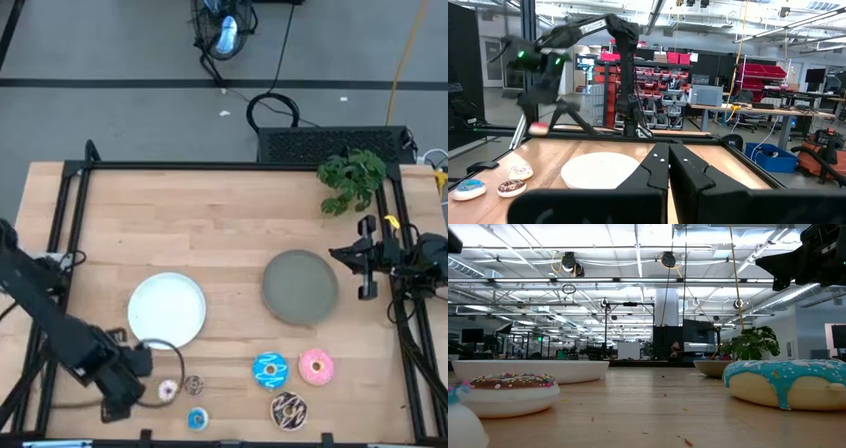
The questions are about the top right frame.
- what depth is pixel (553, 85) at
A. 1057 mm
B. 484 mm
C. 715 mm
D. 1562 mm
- B.
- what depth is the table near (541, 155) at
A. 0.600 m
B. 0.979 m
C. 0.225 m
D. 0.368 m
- A.
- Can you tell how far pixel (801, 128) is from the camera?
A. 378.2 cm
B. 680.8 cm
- A.
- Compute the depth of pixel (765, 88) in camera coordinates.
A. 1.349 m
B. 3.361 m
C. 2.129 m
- B.
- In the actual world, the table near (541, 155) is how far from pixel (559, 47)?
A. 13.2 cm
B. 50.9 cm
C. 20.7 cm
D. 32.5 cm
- D.
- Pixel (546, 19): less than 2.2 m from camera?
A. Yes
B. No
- B.
